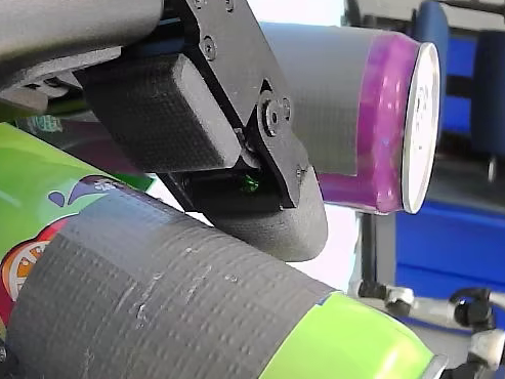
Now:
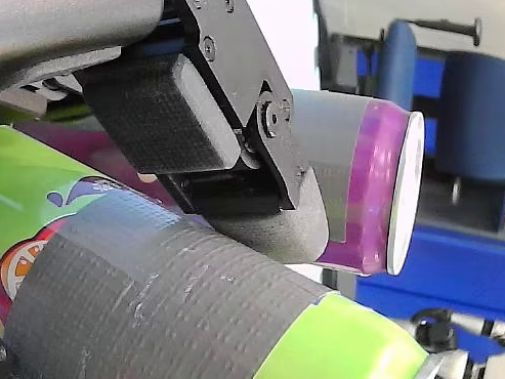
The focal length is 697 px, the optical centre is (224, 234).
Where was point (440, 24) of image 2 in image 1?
[471, 3]
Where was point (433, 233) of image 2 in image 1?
[470, 212]
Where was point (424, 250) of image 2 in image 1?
[462, 230]
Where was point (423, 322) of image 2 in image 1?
[462, 302]
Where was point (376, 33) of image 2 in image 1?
[408, 13]
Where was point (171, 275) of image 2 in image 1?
moved
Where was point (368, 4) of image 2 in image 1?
out of view
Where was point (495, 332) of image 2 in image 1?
out of view
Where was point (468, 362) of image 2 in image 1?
out of view
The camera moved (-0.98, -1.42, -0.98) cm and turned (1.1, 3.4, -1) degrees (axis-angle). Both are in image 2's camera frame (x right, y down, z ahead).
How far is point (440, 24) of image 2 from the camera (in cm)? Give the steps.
Same point in image 1: (471, 3)
Lens distortion: too large to triangulate
Estimated depth ≈ 214.8 cm
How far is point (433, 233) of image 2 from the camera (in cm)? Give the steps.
Same point in image 1: (470, 212)
Lens distortion: too large to triangulate
Estimated depth ≈ 305.3 cm
